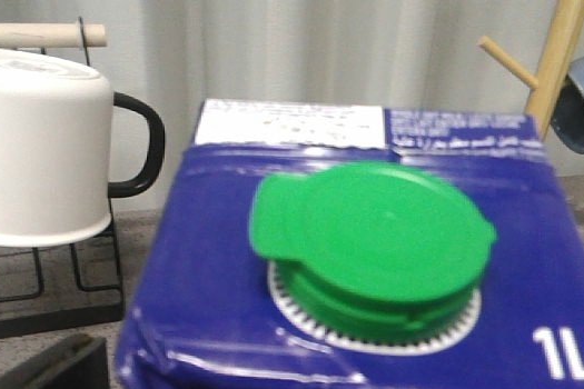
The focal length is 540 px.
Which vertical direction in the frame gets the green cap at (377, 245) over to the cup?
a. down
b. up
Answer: b.
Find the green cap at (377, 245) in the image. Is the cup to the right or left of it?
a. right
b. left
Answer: b.
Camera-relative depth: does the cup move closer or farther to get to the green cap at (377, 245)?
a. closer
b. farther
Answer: a.
